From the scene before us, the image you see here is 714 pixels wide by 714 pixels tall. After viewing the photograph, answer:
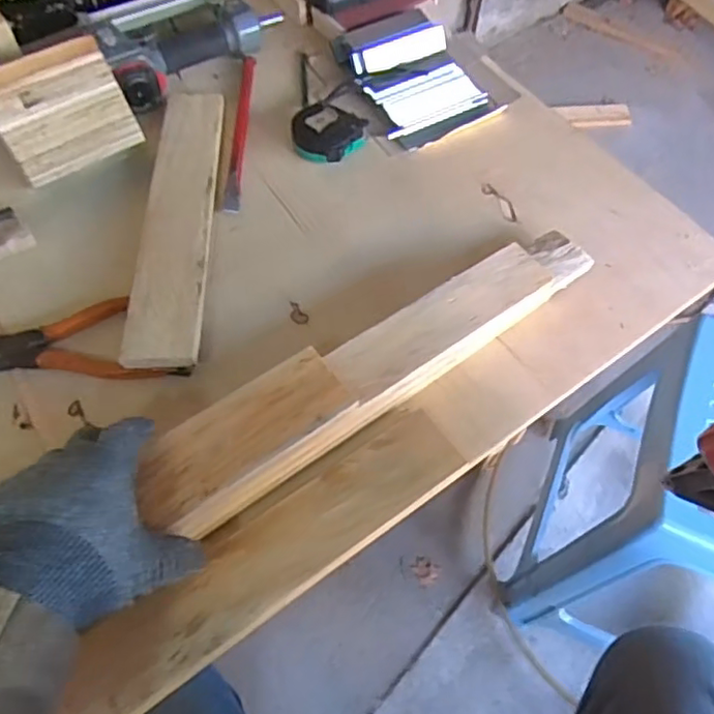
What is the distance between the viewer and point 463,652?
1.006m

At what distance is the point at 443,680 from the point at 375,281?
2.276 feet

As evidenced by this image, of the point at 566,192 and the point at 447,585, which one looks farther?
the point at 447,585

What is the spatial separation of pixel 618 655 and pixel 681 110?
4.859ft

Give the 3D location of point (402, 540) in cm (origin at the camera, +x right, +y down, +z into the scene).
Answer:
(7.8, 31.8, 109.4)

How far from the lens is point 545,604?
0.906 m

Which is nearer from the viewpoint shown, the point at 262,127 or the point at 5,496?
the point at 5,496

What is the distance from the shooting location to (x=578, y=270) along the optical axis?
23.38 inches

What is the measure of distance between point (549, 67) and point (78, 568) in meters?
1.726

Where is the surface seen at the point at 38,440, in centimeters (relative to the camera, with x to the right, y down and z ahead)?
(-26.4, 6.9, 52.3)

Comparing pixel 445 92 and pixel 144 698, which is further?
pixel 445 92

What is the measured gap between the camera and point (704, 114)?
160.5 centimetres

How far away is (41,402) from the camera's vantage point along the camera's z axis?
538mm

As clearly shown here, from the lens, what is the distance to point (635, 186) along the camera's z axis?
2.242ft

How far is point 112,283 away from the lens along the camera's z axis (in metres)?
0.624

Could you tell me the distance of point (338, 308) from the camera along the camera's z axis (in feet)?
1.964

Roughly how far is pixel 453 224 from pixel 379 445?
0.853 feet

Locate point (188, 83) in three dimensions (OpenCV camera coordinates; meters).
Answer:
(-0.198, -0.322, 0.742)

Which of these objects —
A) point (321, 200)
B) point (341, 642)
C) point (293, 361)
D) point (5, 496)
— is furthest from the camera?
point (341, 642)

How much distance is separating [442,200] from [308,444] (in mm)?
320

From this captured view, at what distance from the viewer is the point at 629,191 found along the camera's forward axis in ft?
2.238

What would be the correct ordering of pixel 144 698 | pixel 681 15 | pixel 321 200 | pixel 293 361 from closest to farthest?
pixel 144 698
pixel 293 361
pixel 321 200
pixel 681 15

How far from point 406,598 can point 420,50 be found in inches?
32.26
